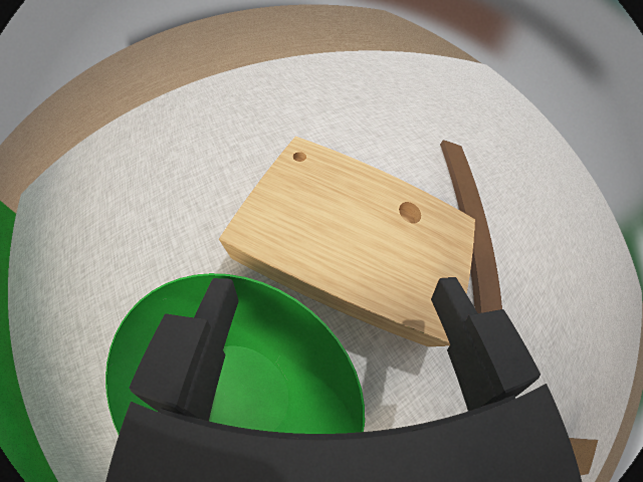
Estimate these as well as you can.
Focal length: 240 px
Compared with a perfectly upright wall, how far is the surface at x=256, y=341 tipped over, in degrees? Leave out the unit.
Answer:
48
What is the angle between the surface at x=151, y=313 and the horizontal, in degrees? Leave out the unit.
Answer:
62
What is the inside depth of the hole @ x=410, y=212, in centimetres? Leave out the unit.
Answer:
1.1
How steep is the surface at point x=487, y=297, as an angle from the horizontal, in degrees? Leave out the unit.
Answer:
0
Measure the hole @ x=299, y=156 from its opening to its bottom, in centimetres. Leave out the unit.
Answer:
0.7
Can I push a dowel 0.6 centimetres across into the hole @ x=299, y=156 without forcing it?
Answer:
yes
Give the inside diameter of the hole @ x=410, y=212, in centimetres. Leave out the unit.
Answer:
1.9
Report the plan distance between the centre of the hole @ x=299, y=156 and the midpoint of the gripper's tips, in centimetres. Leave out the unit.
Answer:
11.1
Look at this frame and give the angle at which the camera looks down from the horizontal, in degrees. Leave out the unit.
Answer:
65
